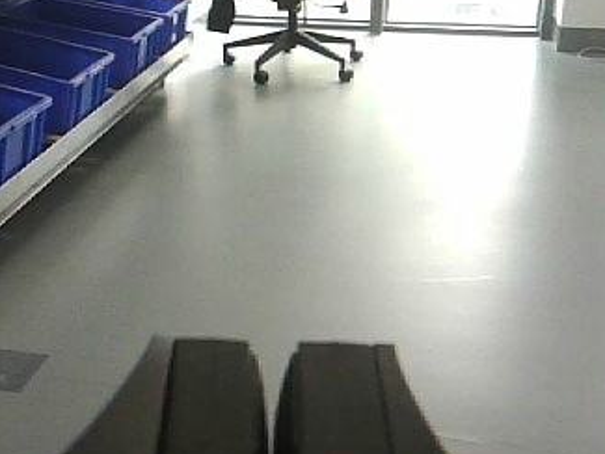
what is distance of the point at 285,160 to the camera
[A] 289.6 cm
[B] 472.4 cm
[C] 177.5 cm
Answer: A
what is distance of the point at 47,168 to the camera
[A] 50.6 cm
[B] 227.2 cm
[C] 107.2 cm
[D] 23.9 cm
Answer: B
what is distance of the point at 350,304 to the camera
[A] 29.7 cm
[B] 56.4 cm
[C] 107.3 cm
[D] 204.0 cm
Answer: D
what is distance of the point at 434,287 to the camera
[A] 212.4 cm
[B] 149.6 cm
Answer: A
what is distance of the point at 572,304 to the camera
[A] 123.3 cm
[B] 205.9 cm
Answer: B
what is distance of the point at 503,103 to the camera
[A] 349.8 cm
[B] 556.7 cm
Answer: A
